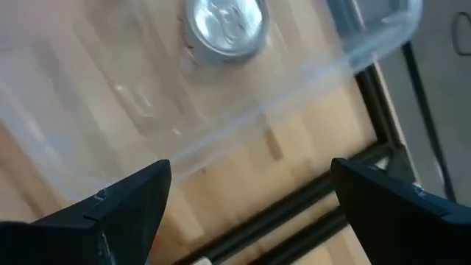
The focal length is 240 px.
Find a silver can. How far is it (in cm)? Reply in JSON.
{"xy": [224, 24], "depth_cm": 27.9}
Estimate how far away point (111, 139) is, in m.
0.257
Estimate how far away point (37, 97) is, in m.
0.237
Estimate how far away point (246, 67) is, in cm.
29.0
